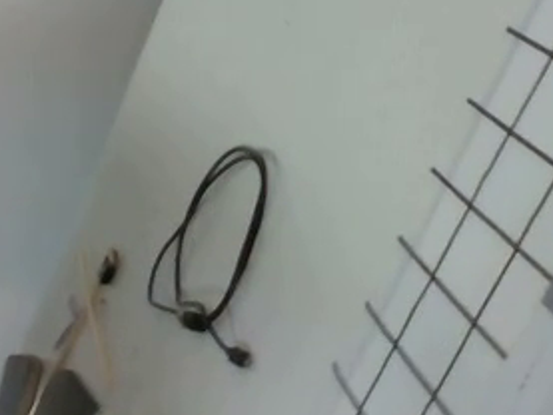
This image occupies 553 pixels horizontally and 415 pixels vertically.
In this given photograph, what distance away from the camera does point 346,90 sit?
748 mm

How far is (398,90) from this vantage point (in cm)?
69.1

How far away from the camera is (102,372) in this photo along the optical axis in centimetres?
99.1

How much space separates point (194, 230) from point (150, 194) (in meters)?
0.131

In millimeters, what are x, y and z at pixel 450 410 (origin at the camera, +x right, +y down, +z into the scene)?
(79, 92, 549)

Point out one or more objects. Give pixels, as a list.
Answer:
- coiled black cable (212,242)

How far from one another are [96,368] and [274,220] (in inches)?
11.51

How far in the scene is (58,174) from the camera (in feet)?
4.573

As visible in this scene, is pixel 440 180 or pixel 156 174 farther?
pixel 156 174

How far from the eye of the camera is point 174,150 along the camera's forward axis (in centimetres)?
100.1

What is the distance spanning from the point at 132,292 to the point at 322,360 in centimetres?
34.8

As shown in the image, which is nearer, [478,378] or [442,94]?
[478,378]

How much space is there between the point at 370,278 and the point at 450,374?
0.106 metres

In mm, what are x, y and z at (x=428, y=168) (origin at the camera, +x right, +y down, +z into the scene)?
(80, -20, 634)

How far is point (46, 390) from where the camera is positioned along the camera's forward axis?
106.6 cm

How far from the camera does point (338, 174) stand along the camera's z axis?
72.4 centimetres

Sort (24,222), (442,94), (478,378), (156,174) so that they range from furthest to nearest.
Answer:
(24,222) → (156,174) → (442,94) → (478,378)

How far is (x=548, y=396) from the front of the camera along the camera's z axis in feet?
1.568
